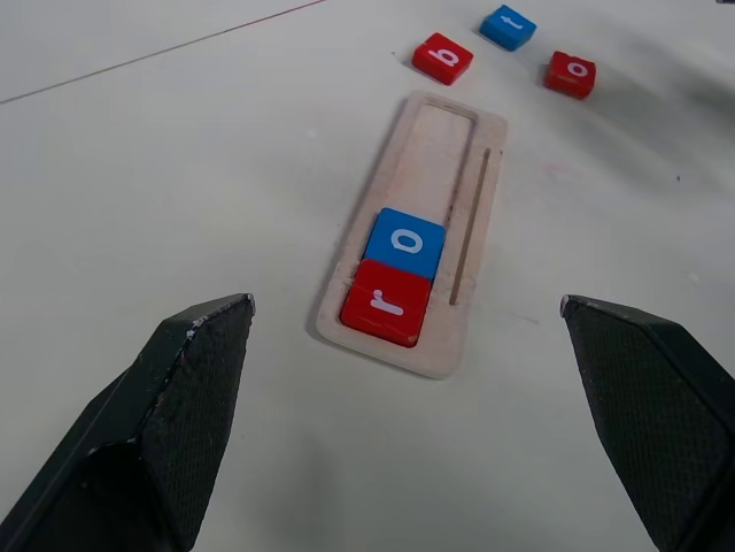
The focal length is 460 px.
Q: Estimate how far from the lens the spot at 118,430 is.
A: The spot at 118,430 lies at roughly 6 centimetres from the camera.
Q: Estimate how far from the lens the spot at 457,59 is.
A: The spot at 457,59 lies at roughly 27 centimetres from the camera.
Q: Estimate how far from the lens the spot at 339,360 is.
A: The spot at 339,360 lies at roughly 17 centimetres from the camera.
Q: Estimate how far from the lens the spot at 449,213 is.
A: The spot at 449,213 lies at roughly 22 centimetres from the camera.
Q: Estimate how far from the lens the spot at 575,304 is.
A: The spot at 575,304 lies at roughly 10 centimetres from the camera.
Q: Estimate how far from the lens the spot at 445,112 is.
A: The spot at 445,112 lies at roughly 26 centimetres from the camera.
